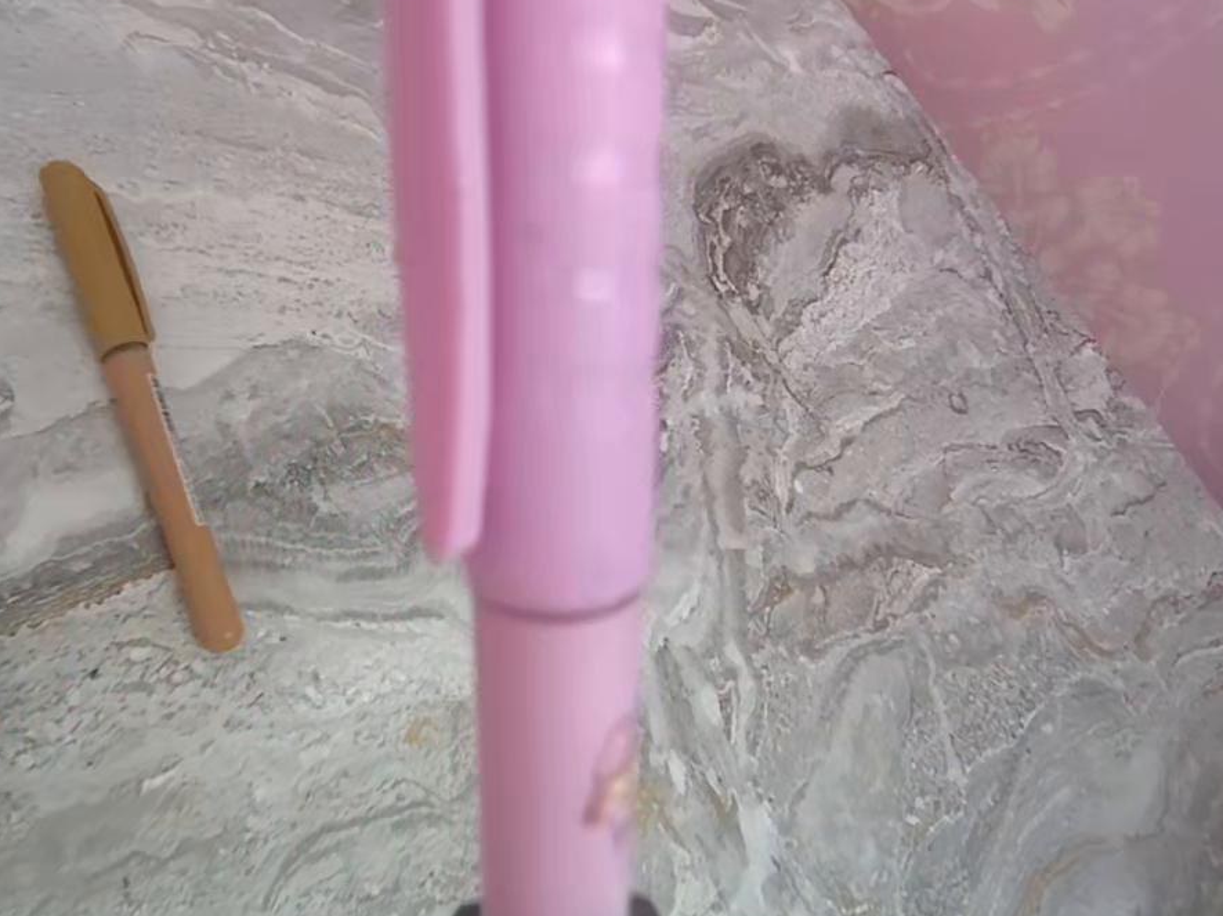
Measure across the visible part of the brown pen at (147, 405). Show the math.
Actual size ≈ 13.9 cm
Opposite edges: (62, 161), (232, 646)
Size in pixels = sqrt((232 - 62)^2 + (646 - 161)^2) = 514 px
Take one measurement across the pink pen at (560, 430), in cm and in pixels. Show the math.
Actual size ≈ 1.5 cm
Opposite edges: (412, 428), (656, 432)
Size in pixels = sqrt((656 - 412)^2 + (432 - 428)^2) = 244 px
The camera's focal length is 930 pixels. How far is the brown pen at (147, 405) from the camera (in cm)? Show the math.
Distance = focal length * actual size / size in pixels = 930 * 13.9 / 514 = 25.1 cm
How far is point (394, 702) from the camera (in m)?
0.26
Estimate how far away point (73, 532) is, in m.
0.24
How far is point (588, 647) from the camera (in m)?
0.06
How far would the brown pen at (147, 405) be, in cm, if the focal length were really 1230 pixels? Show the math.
Distance = focal length * actual size / size in pixels = 1230 * 13.9 / 514 = 33.3 cm
